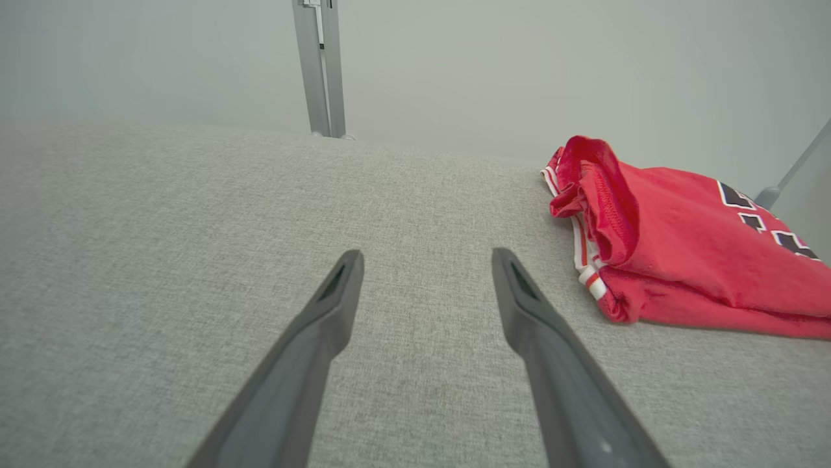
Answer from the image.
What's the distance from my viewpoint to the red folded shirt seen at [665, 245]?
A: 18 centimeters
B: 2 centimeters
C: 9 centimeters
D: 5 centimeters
A: 18 centimeters
